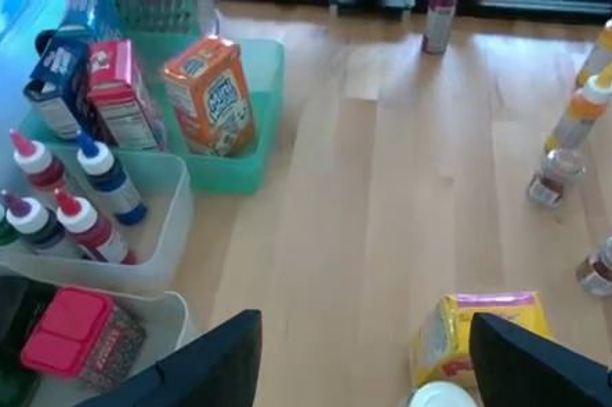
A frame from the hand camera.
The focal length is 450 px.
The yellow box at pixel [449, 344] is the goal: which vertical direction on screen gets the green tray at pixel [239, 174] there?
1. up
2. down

2. down

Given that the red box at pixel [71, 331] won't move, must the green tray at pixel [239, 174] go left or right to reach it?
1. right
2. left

2. left

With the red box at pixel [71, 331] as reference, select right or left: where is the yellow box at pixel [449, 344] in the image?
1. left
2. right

2. right

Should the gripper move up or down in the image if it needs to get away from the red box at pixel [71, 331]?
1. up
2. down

1. up

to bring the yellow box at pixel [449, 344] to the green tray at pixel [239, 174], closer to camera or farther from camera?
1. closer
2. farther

2. farther

